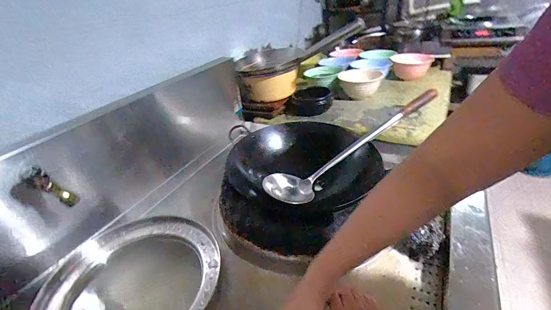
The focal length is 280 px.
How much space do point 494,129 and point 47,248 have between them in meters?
0.73

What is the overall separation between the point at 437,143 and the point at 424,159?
2.1cm

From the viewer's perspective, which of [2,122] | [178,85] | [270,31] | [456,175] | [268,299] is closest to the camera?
[456,175]

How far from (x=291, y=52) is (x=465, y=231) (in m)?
1.05

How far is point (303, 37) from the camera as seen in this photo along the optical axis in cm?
151.4

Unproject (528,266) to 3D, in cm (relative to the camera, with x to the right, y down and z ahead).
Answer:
(107.0, 47.3, 119.2)

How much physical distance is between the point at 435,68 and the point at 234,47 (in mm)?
792

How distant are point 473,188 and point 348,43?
1.32 metres

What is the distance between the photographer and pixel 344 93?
102.7cm

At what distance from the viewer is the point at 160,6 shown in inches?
21.82

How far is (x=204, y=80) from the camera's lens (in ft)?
2.83

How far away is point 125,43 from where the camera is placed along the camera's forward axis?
566mm

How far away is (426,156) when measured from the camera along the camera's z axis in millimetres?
321

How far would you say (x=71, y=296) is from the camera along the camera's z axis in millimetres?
489

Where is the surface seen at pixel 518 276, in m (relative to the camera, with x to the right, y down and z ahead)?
(1.025, 0.515, 1.188)

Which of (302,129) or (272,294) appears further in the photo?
(302,129)

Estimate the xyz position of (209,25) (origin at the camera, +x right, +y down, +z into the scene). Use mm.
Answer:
(-193, -378, 824)

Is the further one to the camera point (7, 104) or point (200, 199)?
point (200, 199)

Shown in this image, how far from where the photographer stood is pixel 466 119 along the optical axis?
0.30 meters

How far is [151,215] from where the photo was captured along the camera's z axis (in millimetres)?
698

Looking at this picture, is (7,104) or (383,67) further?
(383,67)

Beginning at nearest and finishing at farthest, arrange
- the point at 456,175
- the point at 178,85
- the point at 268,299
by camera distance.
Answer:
the point at 456,175 → the point at 268,299 → the point at 178,85

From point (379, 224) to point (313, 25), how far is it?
4.780 ft
